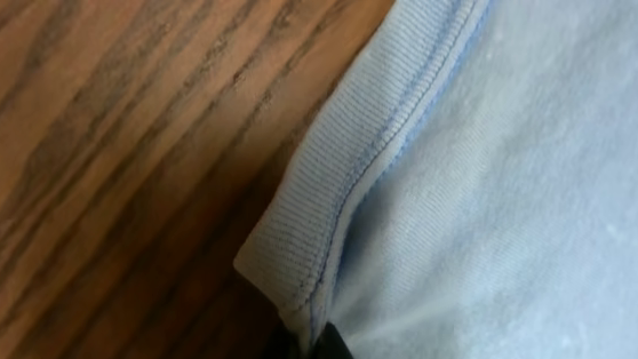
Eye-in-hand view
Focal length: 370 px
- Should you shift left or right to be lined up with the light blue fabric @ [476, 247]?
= right
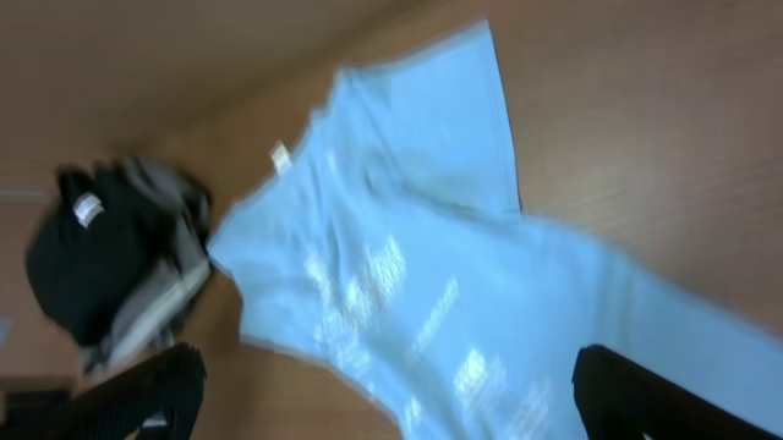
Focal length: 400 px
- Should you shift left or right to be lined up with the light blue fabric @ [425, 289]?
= right
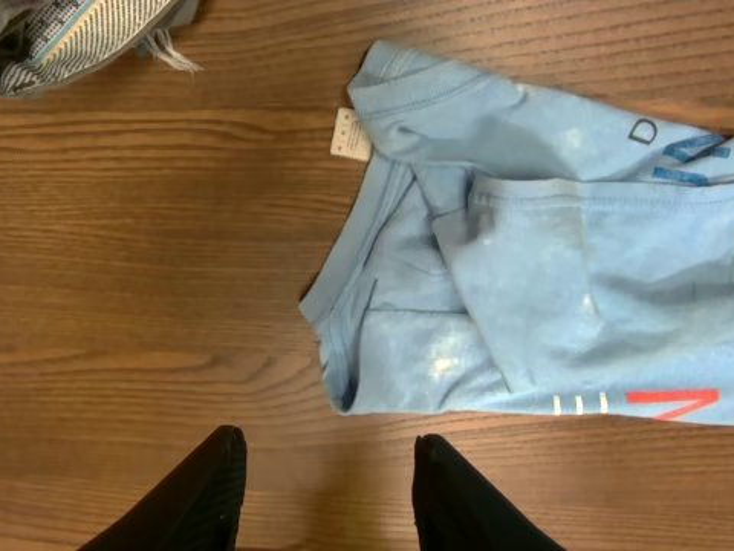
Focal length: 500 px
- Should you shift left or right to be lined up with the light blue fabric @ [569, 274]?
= right
